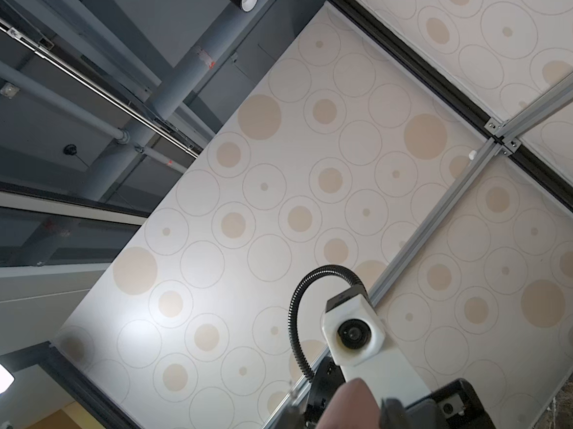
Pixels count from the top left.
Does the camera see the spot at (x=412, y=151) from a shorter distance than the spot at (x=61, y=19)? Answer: Yep.
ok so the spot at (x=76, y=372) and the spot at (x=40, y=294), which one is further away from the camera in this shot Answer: The spot at (x=40, y=294).
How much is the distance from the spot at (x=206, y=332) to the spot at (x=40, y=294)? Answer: 247.3 centimeters.
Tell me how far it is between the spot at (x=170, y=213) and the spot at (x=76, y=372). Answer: 39.2 centimeters.
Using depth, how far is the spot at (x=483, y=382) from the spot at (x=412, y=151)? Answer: 53.0 centimeters.
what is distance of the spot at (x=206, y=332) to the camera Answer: 79.4 centimeters.
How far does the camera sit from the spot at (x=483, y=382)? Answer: 67.1 centimeters.
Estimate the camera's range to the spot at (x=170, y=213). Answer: 84.0 centimeters.
